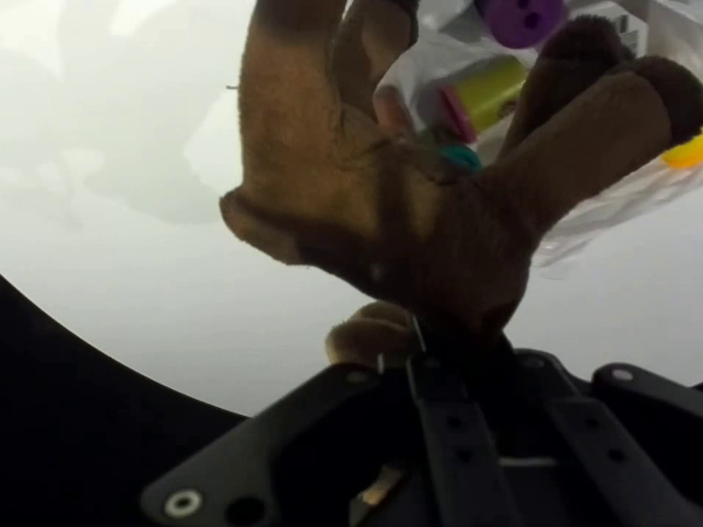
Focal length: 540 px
- Is the point at x=151, y=65 at less than 700mm from the camera?
= Yes.
- Based on this photo, what's the distance between the point at x=151, y=65 and the plush at pixel x=337, y=182 in mm?
= 340
- Tell me the distance from the viewpoint to the point at x=258, y=435. I need it in mm.
= 100
- Under 68mm from the camera, the plush at pixel x=337, y=182?
= No.
